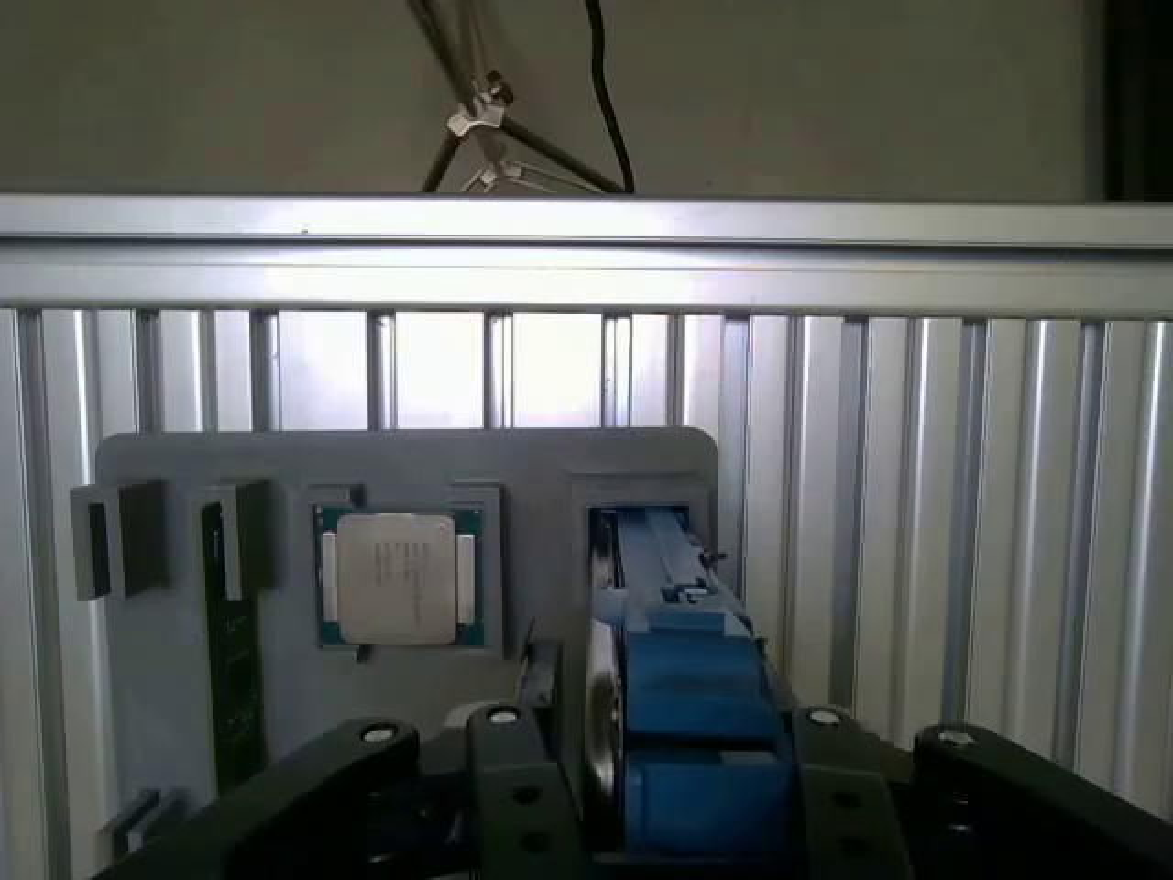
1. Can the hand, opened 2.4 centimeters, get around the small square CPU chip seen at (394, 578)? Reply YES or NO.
NO.
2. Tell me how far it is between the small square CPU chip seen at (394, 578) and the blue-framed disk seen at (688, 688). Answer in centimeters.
About 14.6 centimeters.
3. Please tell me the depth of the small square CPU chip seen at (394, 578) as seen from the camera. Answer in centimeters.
About 22.5 centimeters.
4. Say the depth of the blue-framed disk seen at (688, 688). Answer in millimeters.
About 100 millimeters.
